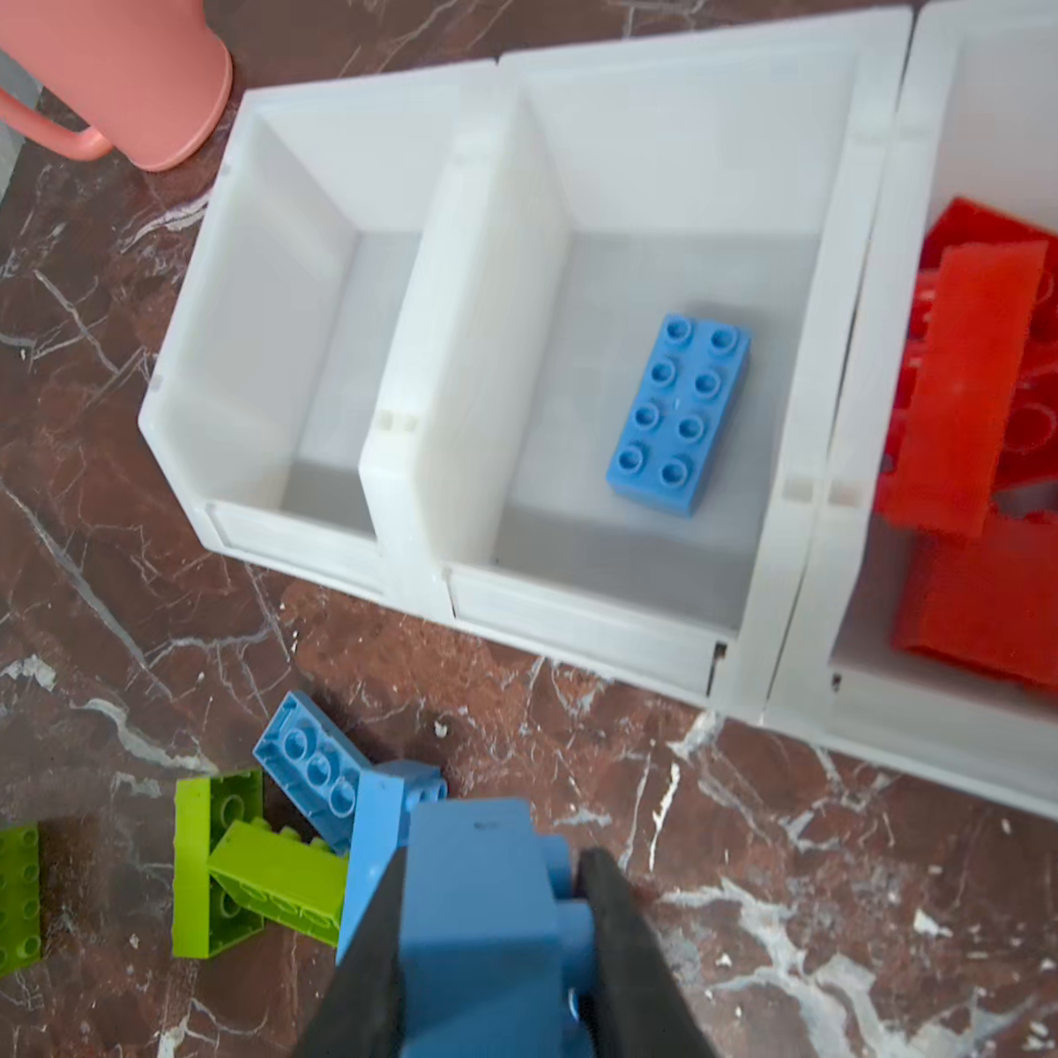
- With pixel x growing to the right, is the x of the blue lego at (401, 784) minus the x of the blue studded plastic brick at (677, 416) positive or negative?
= negative
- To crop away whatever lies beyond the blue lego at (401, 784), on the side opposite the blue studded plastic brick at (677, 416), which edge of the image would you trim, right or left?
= left
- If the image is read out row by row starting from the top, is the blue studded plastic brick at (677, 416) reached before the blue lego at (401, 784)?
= yes
